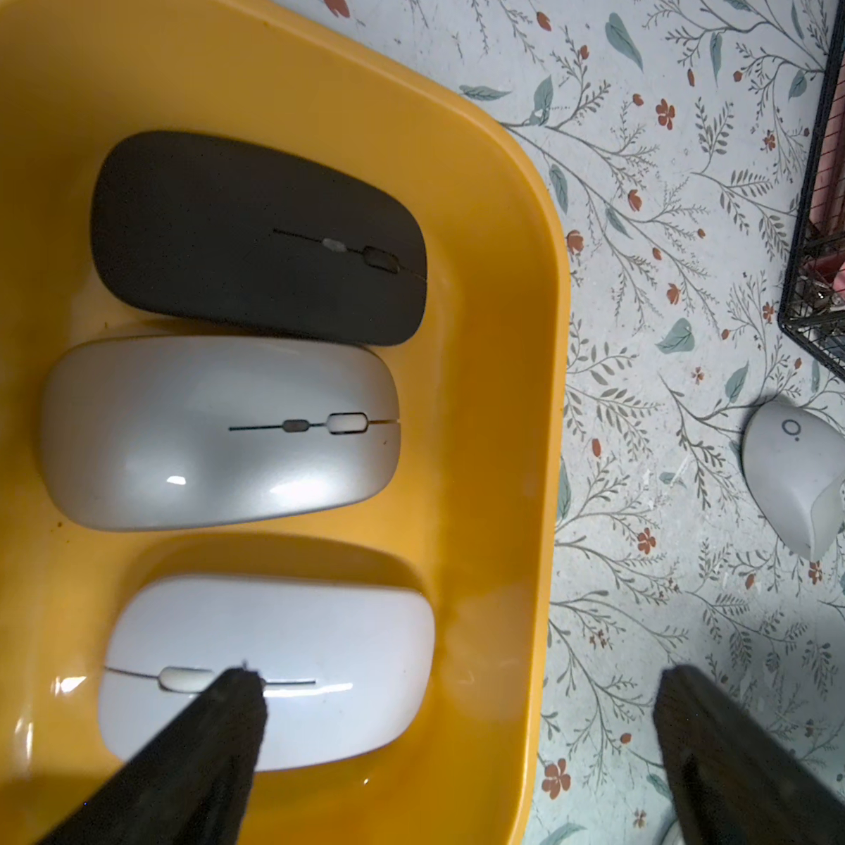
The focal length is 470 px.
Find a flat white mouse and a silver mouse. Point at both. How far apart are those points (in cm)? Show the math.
Flat white mouse: pixel (291, 643), depth ≈ 15.3 cm
Silver mouse: pixel (217, 431), depth ≈ 14.5 cm
Gap across the image ≈ 6.7 cm
Depth gap = 15.3 - 14.5 = 0.8 cm
Distance = √(gap across the image² + depth gap²) = √(6.7² + 0.8²) = 6.7 cm
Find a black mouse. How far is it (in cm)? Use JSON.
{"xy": [253, 234], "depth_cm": 15.3}
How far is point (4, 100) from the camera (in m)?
0.11
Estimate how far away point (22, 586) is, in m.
0.14
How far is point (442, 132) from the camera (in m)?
0.15
